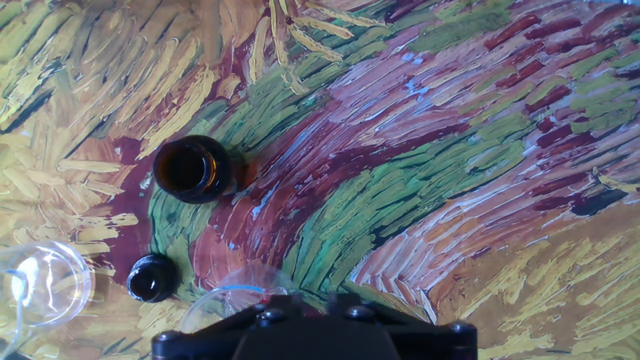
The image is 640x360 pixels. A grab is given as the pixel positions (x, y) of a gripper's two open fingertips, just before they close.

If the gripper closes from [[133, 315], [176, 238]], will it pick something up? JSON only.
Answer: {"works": true}

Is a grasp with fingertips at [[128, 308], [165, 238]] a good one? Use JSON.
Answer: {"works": true}

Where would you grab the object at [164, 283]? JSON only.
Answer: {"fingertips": [[126, 260], [182, 295]]}

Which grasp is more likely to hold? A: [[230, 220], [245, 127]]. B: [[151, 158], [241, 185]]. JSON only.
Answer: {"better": "B", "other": "slips"}

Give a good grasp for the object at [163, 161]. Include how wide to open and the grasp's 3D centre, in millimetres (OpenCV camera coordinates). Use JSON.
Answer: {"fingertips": [[195, 217], [204, 123]], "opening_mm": 75, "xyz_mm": [-97, -4, 356]}

